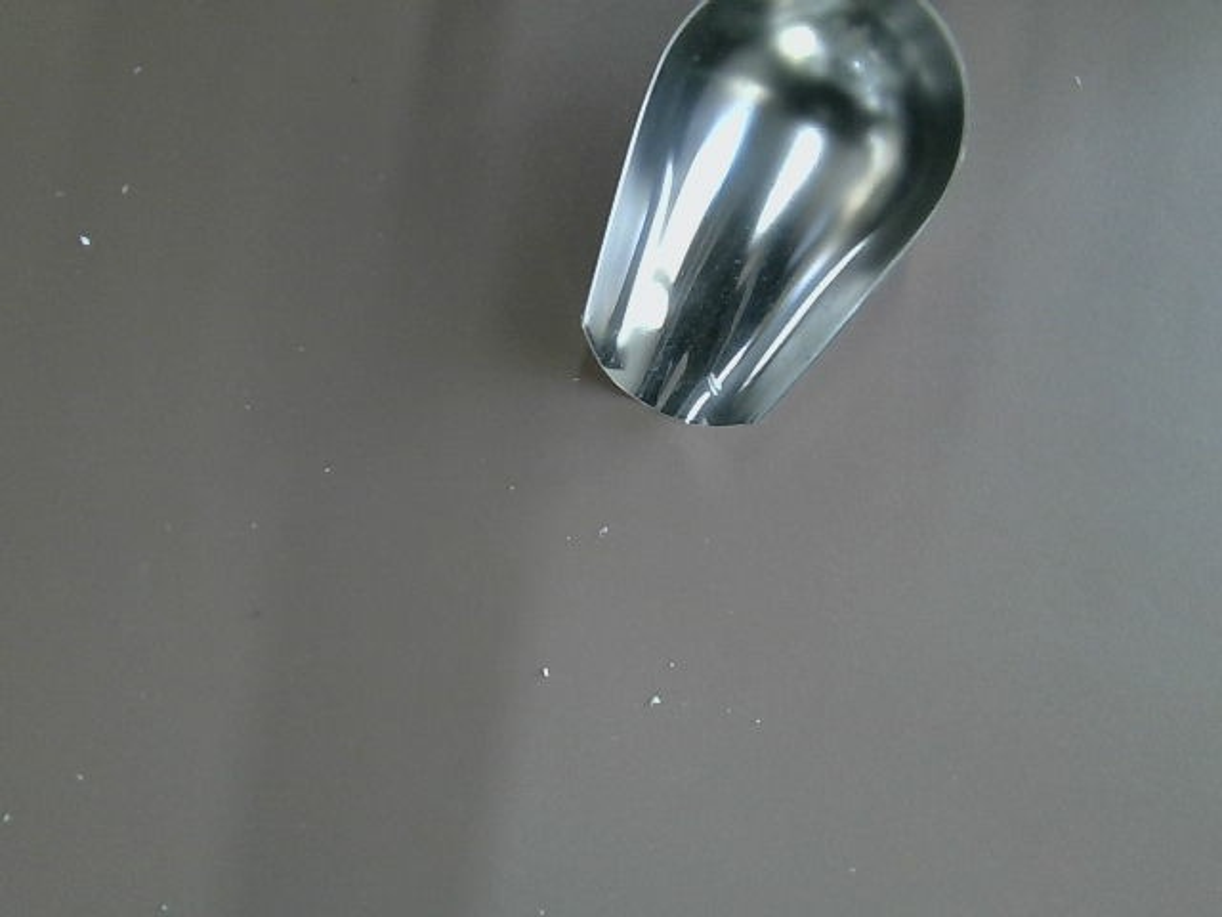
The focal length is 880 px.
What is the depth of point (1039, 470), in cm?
30.6
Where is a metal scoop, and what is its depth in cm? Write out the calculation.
Location: (799, 138)
Endpoints: (630, 148), (905, 248)
Apparent size = √((905 − 630)² + (248 − 148)²) = 293 px
Real size ≈ 9.3 cm
Depth = focal length × real size / apparent size = 880 × 9.3 / 293 = 27.9 cm
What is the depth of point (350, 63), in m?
0.309
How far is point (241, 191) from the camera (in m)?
0.311
